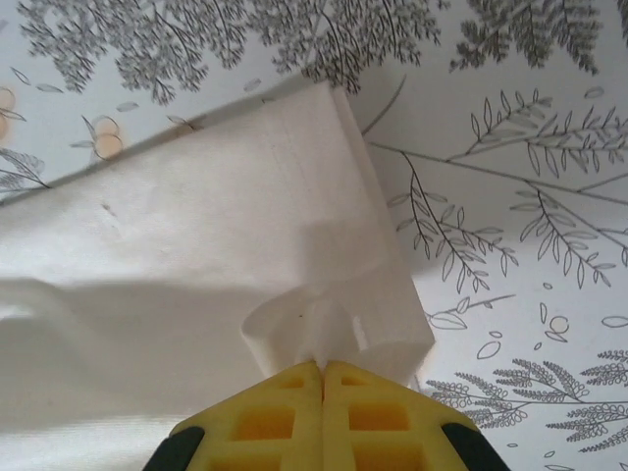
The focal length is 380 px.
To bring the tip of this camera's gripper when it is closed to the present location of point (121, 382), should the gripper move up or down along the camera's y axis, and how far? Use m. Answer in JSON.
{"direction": "down", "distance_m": 0.023}

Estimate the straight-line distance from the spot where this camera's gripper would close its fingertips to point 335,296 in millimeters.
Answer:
39

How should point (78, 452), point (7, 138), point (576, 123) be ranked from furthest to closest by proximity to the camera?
point (78, 452), point (7, 138), point (576, 123)

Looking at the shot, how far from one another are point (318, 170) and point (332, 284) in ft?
0.12

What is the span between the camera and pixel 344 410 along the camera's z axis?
6.8 centimetres

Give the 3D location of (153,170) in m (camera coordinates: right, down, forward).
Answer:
(-0.057, -0.023, 0.133)

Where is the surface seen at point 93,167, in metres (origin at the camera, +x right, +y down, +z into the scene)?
(-0.081, -0.025, 0.138)

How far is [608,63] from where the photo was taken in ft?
0.35

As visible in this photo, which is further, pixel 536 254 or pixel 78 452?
pixel 78 452

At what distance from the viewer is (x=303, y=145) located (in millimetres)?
123

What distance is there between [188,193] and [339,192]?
5.2cm

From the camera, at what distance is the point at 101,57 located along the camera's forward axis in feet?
0.43

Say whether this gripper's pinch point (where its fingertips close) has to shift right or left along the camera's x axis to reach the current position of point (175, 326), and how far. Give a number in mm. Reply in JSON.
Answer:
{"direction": "left", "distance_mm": 55}

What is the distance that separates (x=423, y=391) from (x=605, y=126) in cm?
10.2

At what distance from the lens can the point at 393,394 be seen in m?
0.07

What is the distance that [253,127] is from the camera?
12.5 cm

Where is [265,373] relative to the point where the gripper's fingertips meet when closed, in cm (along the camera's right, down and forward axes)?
(-2.0, 1.4, 4.4)

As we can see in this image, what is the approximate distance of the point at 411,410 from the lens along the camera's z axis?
6.7cm

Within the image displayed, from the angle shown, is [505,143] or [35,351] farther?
[35,351]

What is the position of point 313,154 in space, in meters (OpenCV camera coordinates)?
(-0.001, -0.026, 0.123)

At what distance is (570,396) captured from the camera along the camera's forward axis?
127 mm

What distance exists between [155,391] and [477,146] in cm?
14.8

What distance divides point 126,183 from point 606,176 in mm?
156

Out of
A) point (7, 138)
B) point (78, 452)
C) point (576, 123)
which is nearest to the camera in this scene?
point (576, 123)

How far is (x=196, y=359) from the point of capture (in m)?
0.15
